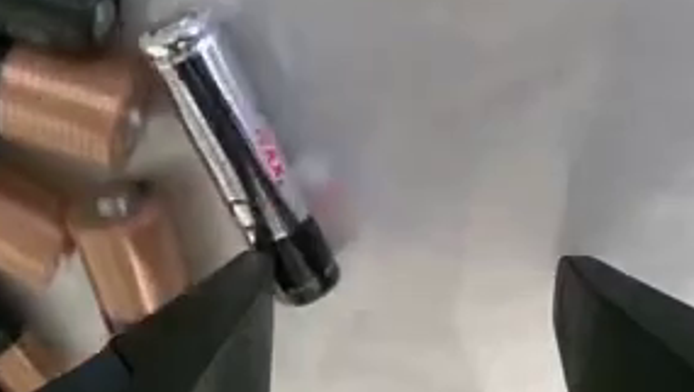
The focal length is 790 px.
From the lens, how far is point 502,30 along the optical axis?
94mm

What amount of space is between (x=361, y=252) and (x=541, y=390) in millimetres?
38

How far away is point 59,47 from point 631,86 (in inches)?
2.74

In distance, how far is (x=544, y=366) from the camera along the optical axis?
0.125 meters

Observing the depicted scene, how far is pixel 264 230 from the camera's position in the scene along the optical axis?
107 millimetres

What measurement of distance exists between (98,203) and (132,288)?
13 millimetres

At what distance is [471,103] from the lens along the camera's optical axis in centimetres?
10.1

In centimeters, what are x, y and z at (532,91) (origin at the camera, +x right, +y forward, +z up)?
(2.3, 9.8, 1.3)

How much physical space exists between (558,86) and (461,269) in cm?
3.2

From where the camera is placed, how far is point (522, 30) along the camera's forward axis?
9.4cm

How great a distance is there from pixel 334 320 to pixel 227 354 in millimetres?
49

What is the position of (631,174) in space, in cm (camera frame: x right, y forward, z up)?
(3.6, 10.2, 0.3)

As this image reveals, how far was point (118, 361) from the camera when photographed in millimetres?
73

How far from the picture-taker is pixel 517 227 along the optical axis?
0.110 metres

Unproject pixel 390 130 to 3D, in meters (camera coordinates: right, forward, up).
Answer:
(0.006, 0.105, 0.009)

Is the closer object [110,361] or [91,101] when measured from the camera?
[110,361]

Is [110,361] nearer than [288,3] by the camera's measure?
Yes

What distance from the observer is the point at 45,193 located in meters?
0.111

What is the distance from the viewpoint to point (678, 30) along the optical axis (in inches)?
3.55

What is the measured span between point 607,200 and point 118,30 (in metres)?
0.068

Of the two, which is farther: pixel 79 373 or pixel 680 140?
pixel 680 140
